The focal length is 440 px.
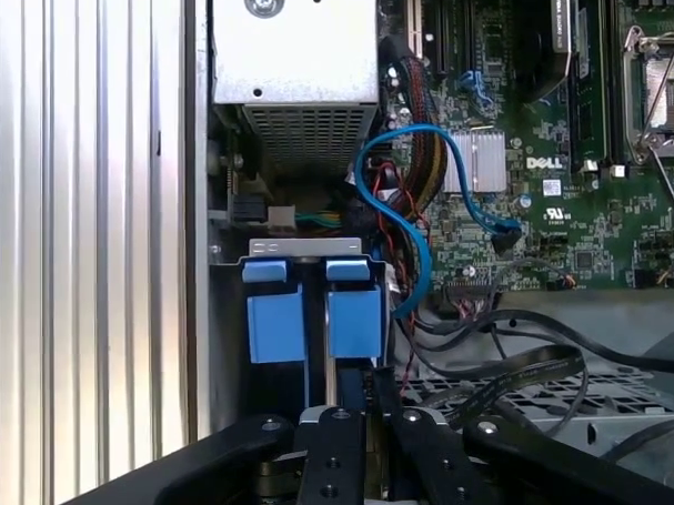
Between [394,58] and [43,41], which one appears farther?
[43,41]

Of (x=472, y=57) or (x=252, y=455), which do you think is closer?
(x=252, y=455)

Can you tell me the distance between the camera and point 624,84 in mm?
322

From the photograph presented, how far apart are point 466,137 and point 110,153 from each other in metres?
0.258

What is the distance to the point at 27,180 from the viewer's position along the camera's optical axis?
315 millimetres

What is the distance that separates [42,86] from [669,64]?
0.460 m

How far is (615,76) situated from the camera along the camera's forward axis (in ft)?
1.040

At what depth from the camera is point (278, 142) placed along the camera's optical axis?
0.698ft

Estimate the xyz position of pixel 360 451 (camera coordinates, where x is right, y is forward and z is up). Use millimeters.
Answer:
(5, 95, -43)

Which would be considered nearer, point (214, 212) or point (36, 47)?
point (214, 212)

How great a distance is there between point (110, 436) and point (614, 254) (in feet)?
1.276

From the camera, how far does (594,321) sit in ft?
1.080

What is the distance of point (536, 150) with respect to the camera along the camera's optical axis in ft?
1.043

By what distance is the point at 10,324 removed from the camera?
0.310 meters

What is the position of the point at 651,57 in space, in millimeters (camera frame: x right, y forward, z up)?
(229, 322, 143)

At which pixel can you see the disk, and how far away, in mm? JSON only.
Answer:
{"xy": [354, 323], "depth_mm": 172}

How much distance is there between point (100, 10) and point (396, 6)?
0.221 meters

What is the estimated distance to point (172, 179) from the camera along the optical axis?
322 mm
